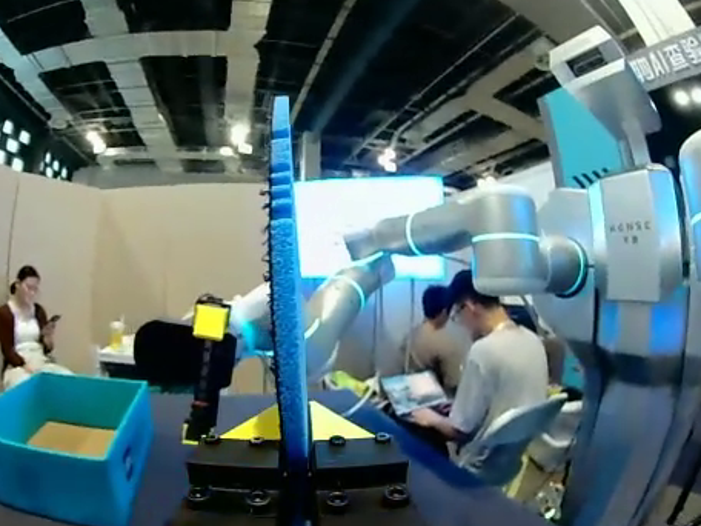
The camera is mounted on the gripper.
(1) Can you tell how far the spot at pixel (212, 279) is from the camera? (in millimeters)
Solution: About 2255 millimeters.
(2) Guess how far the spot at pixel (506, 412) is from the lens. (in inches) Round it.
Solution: The depth is 35 inches.
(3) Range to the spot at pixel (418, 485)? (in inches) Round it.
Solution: The camera is 20 inches from the spot at pixel (418, 485).
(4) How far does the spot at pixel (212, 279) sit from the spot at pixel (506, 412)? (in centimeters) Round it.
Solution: 209 centimeters or so.
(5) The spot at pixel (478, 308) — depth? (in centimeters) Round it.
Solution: 119 centimeters.
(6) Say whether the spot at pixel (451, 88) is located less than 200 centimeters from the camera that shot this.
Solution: no
